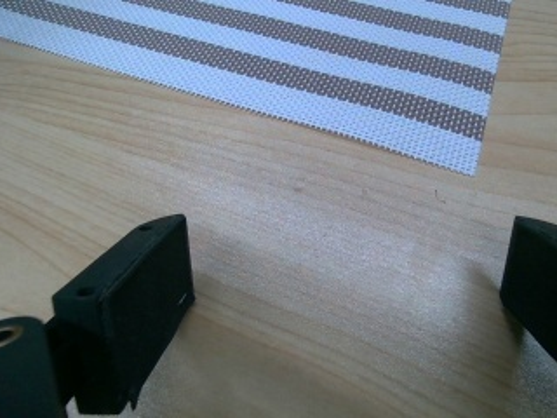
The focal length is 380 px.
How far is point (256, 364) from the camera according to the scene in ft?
0.319

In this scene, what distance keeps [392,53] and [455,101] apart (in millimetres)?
32

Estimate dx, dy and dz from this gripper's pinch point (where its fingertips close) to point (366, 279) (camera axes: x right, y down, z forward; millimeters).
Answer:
(6, 13, -7)

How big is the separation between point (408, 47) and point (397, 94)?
2.5cm

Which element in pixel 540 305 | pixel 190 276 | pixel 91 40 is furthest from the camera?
pixel 91 40

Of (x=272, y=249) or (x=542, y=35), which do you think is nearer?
(x=272, y=249)

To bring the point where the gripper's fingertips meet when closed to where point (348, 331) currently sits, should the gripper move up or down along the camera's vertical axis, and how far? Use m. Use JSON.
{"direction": "down", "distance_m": 0.026}

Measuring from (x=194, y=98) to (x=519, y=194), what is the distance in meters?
0.116

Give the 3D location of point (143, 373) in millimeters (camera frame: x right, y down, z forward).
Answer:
(-25, 30, 71)

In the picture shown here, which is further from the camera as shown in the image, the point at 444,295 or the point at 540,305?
the point at 444,295

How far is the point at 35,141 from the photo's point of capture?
0.139 meters

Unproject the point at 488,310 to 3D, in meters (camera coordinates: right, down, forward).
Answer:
(0.057, 0.028, 0.097)

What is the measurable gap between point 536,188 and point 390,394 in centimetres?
7.8

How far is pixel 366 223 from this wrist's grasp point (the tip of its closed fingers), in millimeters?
8

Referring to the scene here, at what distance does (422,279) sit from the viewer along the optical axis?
0.337 feet

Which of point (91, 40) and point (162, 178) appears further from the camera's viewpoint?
point (91, 40)

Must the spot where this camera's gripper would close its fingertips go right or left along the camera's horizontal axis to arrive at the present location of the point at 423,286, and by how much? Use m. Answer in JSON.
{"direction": "right", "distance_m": 0.021}

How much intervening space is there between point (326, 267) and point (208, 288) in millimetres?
34

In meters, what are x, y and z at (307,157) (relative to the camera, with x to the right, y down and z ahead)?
(0.010, -0.017, 0.125)

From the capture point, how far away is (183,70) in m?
0.148

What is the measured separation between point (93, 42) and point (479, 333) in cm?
17.5

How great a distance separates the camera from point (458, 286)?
101 millimetres

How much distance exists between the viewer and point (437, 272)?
0.103 metres

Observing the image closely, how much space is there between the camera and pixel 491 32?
0.476 ft

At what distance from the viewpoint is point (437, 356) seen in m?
0.093

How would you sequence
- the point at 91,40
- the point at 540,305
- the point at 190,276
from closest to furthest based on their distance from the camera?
the point at 540,305
the point at 190,276
the point at 91,40

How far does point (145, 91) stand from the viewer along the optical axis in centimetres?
14.5
